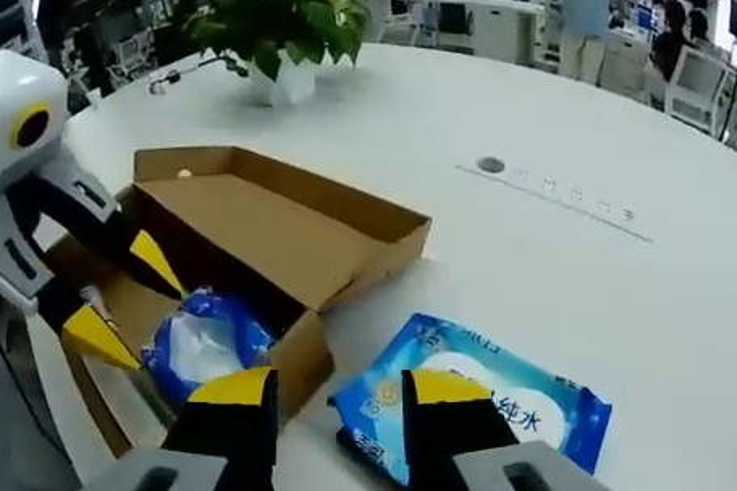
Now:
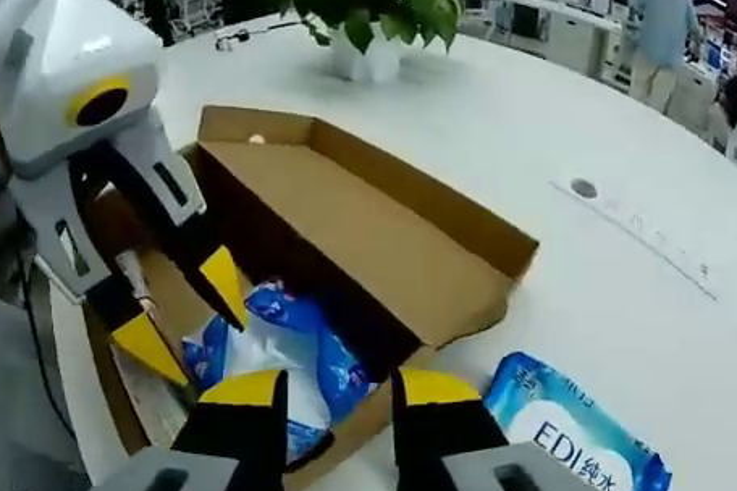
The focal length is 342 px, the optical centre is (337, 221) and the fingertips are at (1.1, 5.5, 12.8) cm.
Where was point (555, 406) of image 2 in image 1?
[461, 356]
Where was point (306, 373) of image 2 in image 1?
[232, 353]
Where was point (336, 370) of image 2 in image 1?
[258, 348]
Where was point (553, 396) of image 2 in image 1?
[458, 347]
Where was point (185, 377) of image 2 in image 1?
[137, 363]
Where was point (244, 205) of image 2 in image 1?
[175, 230]
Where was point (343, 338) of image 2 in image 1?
[262, 323]
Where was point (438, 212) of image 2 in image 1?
[337, 207]
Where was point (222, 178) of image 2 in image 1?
[155, 211]
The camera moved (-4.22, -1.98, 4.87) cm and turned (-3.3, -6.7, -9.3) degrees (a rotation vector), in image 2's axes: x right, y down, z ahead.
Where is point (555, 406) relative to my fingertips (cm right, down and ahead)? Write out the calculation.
Match in image 1: (461, 356)
Lens distortion: too large to triangulate
Depth ≈ 15.7 cm
Right of the camera ≈ 13.5 cm
Down from the camera ≈ 11.5 cm
Offset = (right, down, depth) - fingertips = (13.5, 11.5, 15.7) - (1.1, 5.5, 12.8) = (12.4, 6.0, 2.9) cm
Is that point where the fingertips would close? no
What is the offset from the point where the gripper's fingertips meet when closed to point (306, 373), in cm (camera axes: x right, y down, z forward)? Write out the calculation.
Match in image 1: (232, 353)
Lens distortion: large, but it has little effect on this depth
With the camera's turn undone = (232, 353) rotated by (3.3, 6.7, 9.3) degrees = (259, 313)
Shift in y = 313 - 373 = -60 px
Pixels from centre = 313 - 221 = 92 px
Depth = (focal length × move down - pixels from centre × move ahead) / shift = (342 × (-1.98) - 92 × 4.87) / (-60) = (-677.16 - 448.04) / (-60) = -1125.2 / (-60) = 18.8 cm
Right of the camera ≈ -1.9 cm
Down from the camera ≈ 9.0 cm
Offset = (right, down, depth) - fingertips = (-1.9, 9.0, 18.8) - (1.1, 5.5, 12.8) = (-3.0, 3.5, 6.0) cm
Is that point where the fingertips would close? no
